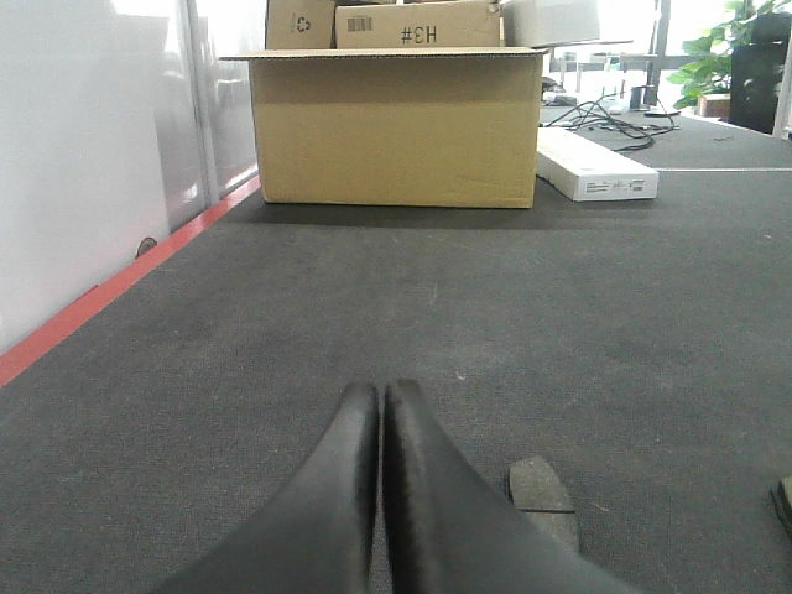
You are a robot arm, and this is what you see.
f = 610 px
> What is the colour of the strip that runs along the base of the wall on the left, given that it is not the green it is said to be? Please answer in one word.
Red
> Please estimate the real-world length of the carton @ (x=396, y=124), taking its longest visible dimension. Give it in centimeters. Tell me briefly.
It comes to about 44 centimetres.
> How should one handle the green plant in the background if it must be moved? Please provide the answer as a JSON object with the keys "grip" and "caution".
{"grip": "Hold it by its base or container rather than by its foliage.", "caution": "Move it slowly and keep it upright to avoid damaging the leaves."}
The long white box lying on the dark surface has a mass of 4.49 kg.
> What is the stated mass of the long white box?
It is 4.49 kg.
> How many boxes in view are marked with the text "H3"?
Only one.
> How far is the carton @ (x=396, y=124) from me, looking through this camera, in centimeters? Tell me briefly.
95 centimetres.
